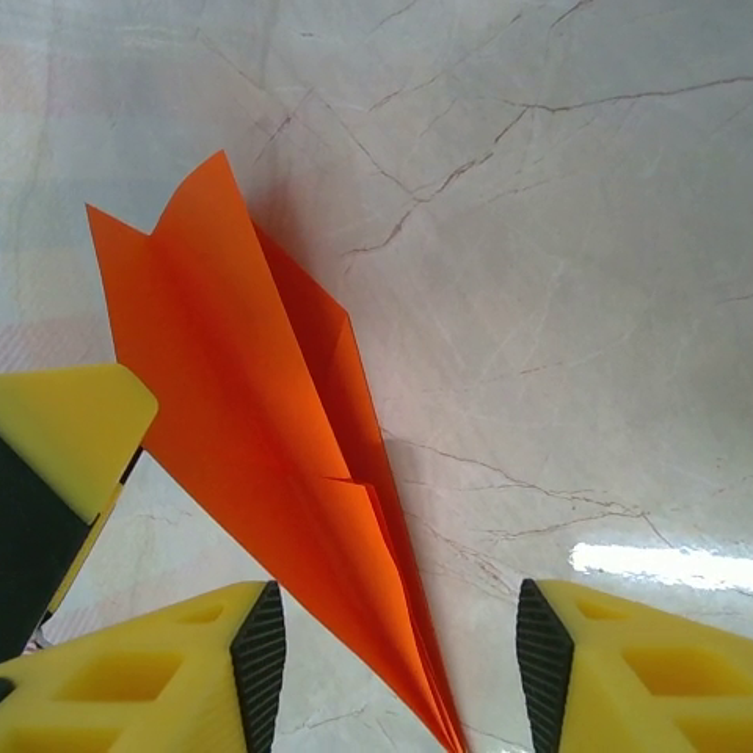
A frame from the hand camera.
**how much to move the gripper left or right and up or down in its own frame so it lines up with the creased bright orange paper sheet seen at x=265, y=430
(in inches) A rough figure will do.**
Left by 2 inches, then down by 1 inch.

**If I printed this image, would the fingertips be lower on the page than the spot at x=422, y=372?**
Yes.

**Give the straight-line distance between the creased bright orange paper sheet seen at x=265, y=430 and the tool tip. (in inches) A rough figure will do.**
4 inches.

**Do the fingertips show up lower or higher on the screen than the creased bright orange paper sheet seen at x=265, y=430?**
The fingertips are lower in the picture.

